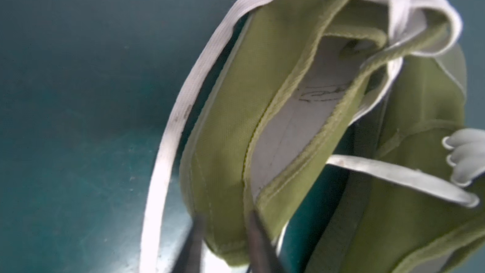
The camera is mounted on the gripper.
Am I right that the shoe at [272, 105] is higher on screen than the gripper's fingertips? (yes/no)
Yes.
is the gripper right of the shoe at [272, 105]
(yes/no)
no
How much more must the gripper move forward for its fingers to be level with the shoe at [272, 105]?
1 in along the approach axis.
